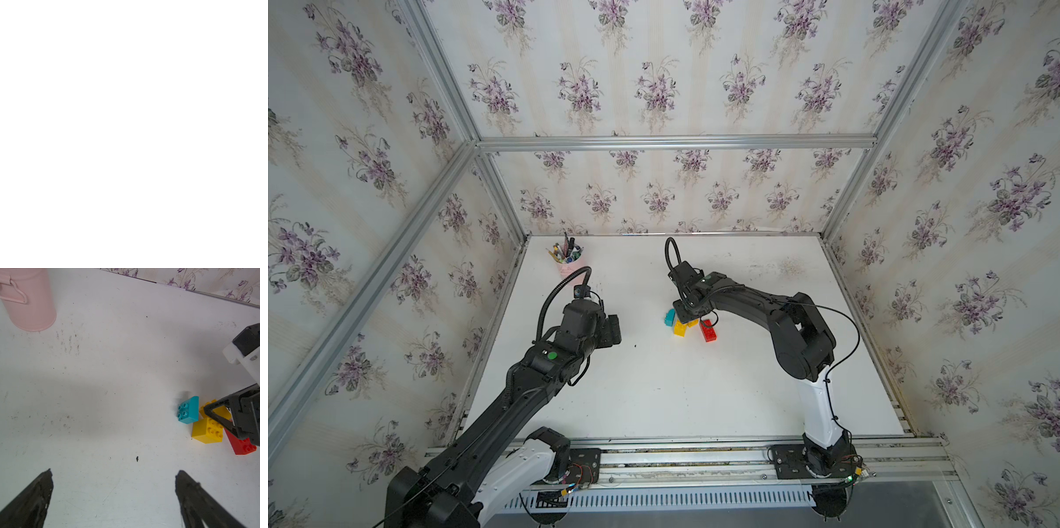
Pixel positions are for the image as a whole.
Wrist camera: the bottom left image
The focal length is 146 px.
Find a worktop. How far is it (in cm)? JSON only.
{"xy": [88, 402], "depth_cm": 27.5}
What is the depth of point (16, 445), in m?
0.229
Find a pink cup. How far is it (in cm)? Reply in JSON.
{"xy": [28, 300], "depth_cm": 24.4}
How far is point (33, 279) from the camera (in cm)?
22.5
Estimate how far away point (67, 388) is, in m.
0.276
